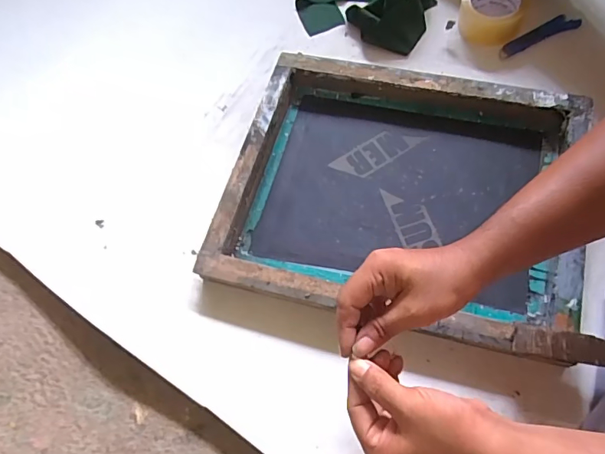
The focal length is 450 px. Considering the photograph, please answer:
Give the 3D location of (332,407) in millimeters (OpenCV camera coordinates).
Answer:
(38, 205, 524)

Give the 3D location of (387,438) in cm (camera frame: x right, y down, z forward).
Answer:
(6.9, 16.4, 35.2)

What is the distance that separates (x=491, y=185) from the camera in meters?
0.57

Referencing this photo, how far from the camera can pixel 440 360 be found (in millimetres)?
518

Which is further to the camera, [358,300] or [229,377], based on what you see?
[229,377]

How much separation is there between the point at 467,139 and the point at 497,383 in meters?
0.32

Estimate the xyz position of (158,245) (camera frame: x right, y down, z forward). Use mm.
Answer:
(-192, 23, 647)

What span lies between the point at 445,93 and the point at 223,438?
1.717ft

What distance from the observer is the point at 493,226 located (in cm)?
38.3

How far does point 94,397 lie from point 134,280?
5.81 inches

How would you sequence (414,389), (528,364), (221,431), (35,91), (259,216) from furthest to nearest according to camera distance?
(35,91) > (259,216) > (221,431) > (528,364) > (414,389)

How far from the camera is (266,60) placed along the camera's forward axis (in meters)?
0.72

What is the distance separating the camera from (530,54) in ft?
2.06

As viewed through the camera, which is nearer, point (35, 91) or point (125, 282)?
point (125, 282)

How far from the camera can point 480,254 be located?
375 mm

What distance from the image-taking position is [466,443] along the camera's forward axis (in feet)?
1.09

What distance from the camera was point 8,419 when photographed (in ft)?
2.00

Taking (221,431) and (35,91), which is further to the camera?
(35,91)

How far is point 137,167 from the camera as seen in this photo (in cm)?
69.0

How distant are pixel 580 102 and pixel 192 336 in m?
0.59

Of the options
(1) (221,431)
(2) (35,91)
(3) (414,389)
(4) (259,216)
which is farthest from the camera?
(2) (35,91)

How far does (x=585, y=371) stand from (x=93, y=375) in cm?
58.9

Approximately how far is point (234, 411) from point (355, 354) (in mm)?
227
